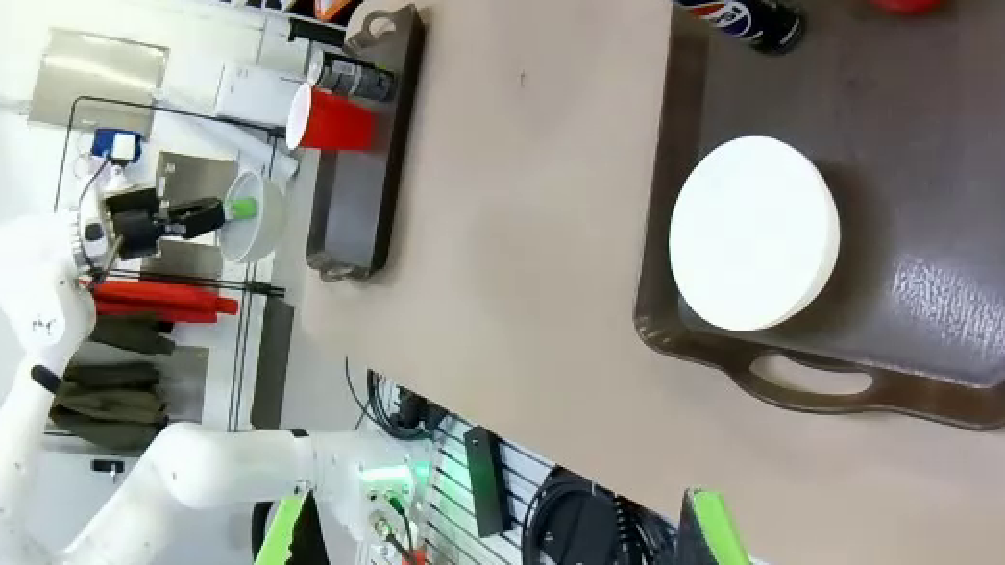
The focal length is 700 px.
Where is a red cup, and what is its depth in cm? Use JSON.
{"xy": [327, 122], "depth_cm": 95.7}
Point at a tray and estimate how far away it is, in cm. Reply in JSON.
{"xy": [921, 112], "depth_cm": 33.6}
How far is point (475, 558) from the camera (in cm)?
93.3
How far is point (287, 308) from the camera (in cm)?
441.4
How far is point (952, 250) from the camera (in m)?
0.320
